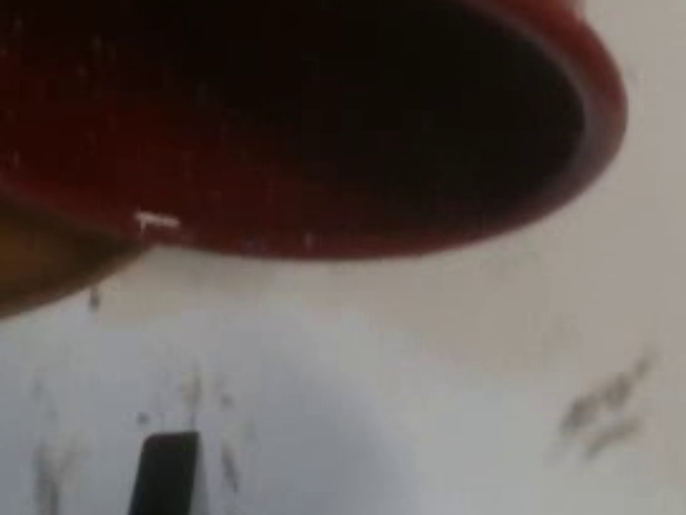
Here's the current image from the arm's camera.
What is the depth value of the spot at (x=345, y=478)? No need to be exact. 11 in
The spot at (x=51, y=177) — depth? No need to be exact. 9 in
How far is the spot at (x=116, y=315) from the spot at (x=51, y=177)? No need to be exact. 2 in
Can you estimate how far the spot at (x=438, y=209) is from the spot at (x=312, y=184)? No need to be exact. 1 in
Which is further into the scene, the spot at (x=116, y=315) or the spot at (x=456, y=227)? The spot at (x=116, y=315)
